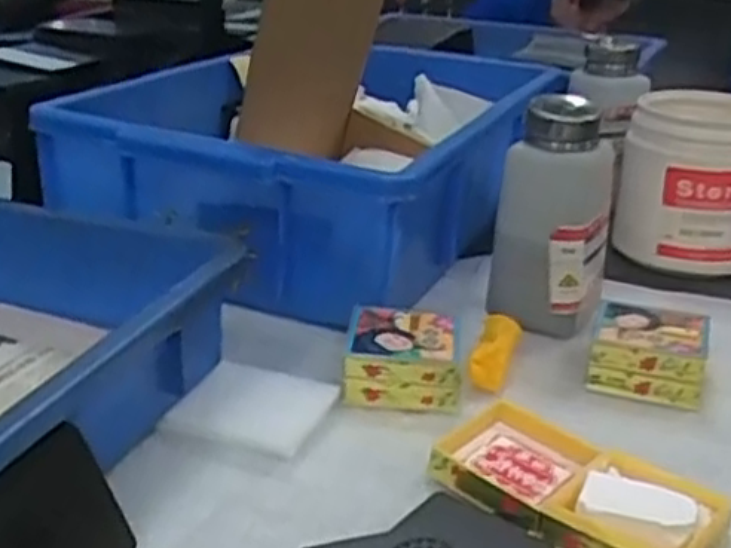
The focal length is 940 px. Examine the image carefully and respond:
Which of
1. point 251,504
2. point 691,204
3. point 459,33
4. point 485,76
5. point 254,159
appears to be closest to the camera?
point 251,504

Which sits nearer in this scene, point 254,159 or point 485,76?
point 254,159

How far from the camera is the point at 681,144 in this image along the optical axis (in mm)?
576

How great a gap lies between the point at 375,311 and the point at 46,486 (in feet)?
0.67

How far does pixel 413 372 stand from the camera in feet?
1.45

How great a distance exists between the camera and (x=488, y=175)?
602 millimetres

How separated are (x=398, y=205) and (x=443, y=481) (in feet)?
0.48

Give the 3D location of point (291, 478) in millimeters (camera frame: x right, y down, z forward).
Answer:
(-31, 86, 396)

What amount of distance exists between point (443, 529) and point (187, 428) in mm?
126

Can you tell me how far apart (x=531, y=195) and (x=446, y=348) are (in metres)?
0.10

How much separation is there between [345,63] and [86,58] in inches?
7.54

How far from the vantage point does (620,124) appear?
69.0 cm

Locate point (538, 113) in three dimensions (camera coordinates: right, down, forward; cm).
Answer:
(8.9, -8.3, 48.8)

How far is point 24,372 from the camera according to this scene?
0.44 metres

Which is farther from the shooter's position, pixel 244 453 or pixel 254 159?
pixel 254 159

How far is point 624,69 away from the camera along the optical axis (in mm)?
674

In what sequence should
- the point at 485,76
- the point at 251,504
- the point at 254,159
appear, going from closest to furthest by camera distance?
the point at 251,504, the point at 254,159, the point at 485,76

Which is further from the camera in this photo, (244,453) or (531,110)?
(531,110)

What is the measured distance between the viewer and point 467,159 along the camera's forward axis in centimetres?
56.1

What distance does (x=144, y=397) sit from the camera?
406 millimetres

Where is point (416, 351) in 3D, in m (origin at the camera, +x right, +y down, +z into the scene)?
(0.024, 0.036, 0.446)

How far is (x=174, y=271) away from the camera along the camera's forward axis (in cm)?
45.9

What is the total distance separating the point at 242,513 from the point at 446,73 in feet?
1.57
